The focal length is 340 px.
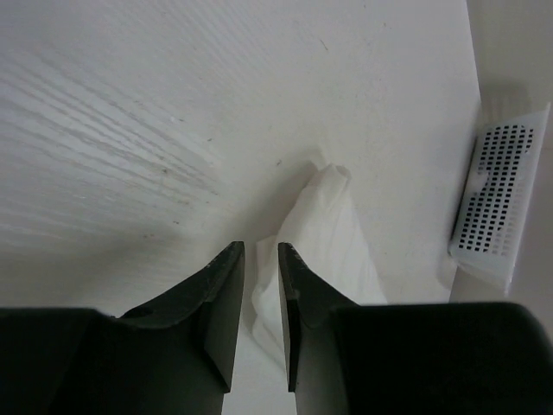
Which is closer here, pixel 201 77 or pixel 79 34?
pixel 79 34

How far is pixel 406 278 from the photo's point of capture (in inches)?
18.03

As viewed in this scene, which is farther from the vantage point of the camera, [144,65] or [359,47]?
[359,47]

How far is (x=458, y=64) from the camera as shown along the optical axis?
47.7 centimetres

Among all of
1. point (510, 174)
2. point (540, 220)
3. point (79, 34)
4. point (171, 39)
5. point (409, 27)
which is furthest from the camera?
point (540, 220)

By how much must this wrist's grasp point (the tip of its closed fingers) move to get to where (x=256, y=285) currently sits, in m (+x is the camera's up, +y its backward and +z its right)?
(-0.028, -0.054, -0.004)

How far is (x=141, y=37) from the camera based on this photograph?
5.05 inches

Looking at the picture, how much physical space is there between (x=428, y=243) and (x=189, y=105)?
1.533ft

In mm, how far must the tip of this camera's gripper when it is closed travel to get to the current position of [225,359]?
53

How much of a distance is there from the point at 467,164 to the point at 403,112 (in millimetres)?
378

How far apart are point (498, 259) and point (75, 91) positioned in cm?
64.6

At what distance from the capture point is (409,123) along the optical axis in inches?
14.35

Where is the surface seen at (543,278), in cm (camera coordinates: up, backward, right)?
(-14.3, -71.6, 58.7)

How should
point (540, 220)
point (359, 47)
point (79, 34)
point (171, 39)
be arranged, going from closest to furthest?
point (79, 34) → point (171, 39) → point (359, 47) → point (540, 220)

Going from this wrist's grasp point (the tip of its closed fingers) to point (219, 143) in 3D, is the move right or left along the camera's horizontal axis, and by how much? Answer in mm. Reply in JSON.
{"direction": "left", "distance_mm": 20}

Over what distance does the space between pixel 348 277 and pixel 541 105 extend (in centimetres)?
64.5

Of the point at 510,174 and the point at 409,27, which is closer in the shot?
the point at 409,27

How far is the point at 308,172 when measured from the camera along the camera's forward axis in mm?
231

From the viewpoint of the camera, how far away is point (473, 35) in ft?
1.713

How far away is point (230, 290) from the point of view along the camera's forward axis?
0.380 ft

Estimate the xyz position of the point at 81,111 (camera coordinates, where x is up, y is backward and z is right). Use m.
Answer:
(0.035, -0.117, -0.066)

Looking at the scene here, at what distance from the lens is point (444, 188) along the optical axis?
53.6 cm

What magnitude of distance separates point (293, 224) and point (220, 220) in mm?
52

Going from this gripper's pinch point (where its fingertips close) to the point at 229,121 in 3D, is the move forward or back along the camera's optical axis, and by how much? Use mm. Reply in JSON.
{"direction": "forward", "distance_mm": 20}

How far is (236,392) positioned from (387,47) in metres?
0.297

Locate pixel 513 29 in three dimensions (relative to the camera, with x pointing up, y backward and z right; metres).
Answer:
(0.279, -0.511, 0.373)

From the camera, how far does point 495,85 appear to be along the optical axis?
25.06 inches
